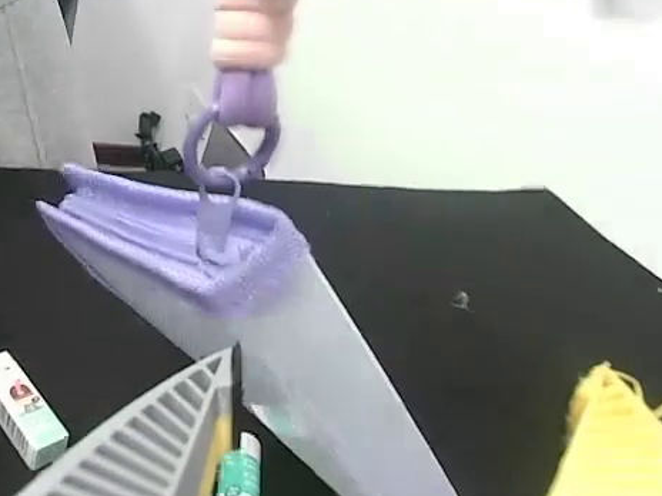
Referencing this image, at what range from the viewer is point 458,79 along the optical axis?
0.876m

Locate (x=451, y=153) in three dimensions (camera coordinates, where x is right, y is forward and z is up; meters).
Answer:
(0.166, 0.907, 0.131)

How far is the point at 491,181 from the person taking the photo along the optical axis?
2.828ft

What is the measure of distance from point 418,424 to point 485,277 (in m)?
0.201

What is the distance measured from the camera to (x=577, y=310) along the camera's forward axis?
0.574 metres

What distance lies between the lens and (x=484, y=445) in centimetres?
40.1

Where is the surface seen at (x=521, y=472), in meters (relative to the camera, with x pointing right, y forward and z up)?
(0.109, 0.394, -0.129)

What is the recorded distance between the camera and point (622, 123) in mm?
723

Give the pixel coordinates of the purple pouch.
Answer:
(173, 245)

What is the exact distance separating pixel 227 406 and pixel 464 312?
16.42 inches

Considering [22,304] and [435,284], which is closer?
[22,304]

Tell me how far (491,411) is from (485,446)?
0.111 ft

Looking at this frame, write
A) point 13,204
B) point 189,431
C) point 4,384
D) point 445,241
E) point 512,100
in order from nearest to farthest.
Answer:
point 189,431 → point 4,384 → point 13,204 → point 445,241 → point 512,100

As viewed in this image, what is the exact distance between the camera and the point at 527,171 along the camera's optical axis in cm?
81.9

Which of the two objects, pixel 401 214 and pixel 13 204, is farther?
pixel 401 214

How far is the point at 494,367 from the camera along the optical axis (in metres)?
0.468

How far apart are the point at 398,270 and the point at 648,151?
0.353 m

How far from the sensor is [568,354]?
0.512 meters
